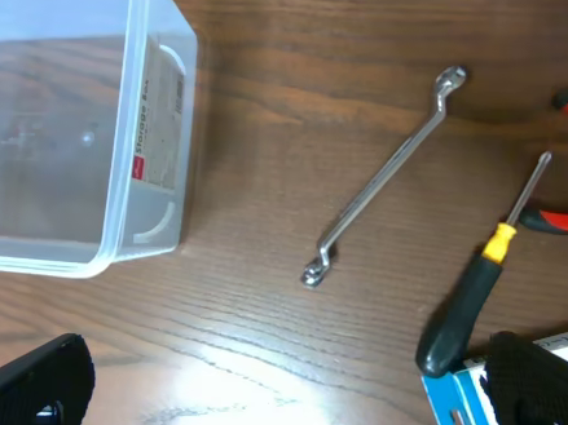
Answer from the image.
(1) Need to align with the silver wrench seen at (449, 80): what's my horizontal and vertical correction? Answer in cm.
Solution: Right: 10.5 centimetres, up: 3.8 centimetres
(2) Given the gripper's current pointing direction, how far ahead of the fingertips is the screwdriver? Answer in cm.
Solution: 11.8 centimetres
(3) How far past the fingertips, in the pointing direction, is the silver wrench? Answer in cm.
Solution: 20.3 centimetres
